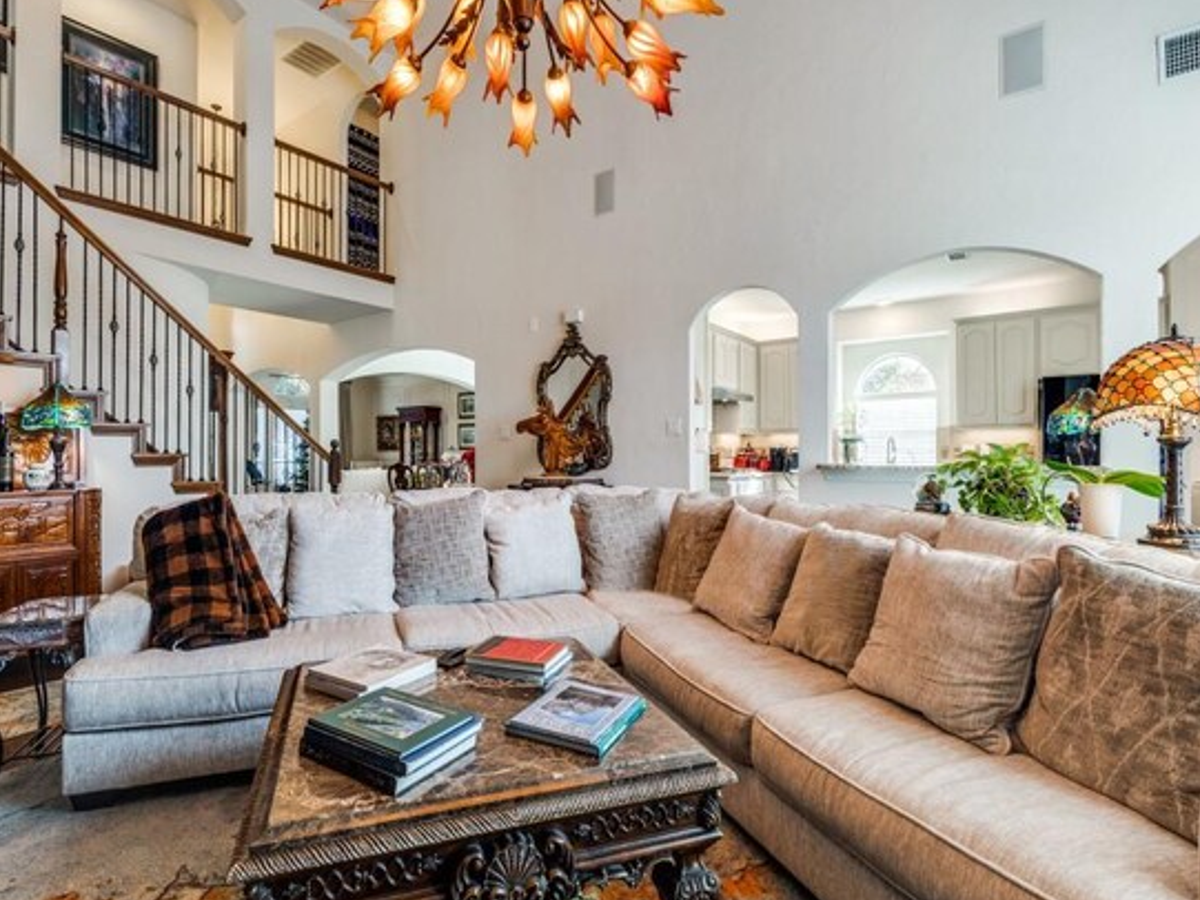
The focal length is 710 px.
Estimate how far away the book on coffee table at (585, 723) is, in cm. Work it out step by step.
Edge pixels: (505, 732), (647, 703)
Real size: about 32.0 cm
Apparent size = sqrt((647 - 505)^2 + (732 - 703)^2) = 145 px
Distance from the camera = focal length * real size / apparent size = 710 * 32.0 / 145 = 156.7 cm
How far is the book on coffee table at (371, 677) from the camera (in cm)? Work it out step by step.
Edge pixels: (305, 684), (436, 661)
Real size: about 34.7 cm
Apparent size = sqrt((436 - 305)^2 + (684 - 661)^2) = 133 px
Distance from the camera = focal length * real size / apparent size = 710 * 34.7 / 133 = 185.2 cm
